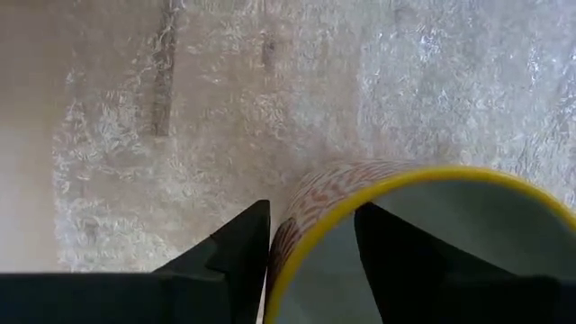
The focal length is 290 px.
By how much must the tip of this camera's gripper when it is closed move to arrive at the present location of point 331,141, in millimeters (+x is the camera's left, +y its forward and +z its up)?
(-12, 45, 32)

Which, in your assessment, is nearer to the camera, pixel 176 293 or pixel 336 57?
pixel 176 293

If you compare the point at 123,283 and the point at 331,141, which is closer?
the point at 123,283

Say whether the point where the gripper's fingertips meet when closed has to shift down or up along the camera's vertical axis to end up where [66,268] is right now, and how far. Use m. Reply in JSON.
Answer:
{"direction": "down", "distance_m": 0.036}

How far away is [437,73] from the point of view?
15.4cm

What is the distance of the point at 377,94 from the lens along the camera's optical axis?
0.153 m

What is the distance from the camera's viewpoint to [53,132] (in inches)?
5.70

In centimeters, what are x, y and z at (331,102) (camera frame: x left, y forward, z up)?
(-2.1, 15.2, 3.3)

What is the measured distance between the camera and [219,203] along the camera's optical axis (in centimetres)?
15.5

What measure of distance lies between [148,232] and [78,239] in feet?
0.119

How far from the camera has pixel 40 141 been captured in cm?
14.5

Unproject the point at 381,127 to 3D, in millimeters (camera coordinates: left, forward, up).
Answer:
(-48, 155, 20)

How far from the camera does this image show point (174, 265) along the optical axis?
0.061 m

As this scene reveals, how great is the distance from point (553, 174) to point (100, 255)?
0.840 feet

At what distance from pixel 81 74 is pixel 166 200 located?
74mm

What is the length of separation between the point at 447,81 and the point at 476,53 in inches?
0.84

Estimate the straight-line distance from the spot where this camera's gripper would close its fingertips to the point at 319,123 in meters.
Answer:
0.060

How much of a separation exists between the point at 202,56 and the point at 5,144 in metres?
0.108

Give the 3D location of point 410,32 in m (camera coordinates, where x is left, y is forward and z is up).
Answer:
(-0.063, 0.151, 0.069)

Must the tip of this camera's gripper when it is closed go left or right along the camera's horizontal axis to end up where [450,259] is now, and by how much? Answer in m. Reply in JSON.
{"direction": "right", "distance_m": 0.025}

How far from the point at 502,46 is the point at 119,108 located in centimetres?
20.3

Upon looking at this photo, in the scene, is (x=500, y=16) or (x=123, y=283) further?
(x=500, y=16)

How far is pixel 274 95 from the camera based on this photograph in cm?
15.0

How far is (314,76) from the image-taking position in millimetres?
150

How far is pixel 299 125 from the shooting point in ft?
0.500
